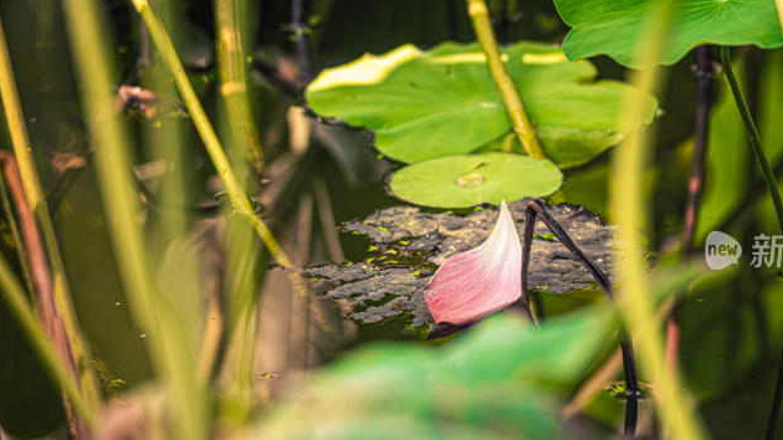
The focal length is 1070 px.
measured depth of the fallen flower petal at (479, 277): 92.3 cm
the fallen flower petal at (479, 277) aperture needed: 6.5 cm
